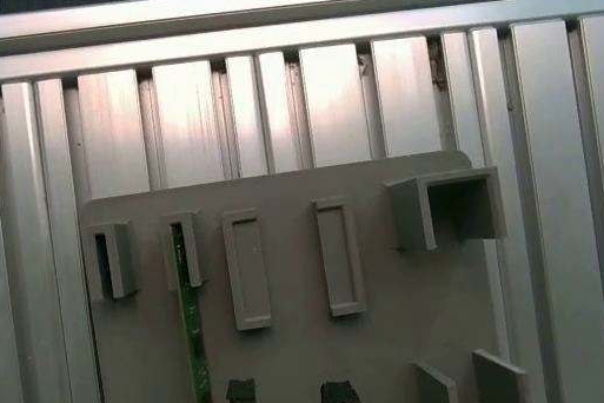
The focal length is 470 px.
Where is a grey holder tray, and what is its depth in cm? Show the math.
Position in the image: (336, 273)
Opposite edges: (100, 363), (491, 308)
Span in the image = √((491 - 100)² + (363 - 308)²) = 395 px
Actual span ≈ 20.6 cm
Distance = focal length · actual span / span in the image = 470 · 20.6 / 395 = 24.5 cm
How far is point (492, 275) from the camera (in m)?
0.251
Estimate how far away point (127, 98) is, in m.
0.248
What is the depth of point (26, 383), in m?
0.242
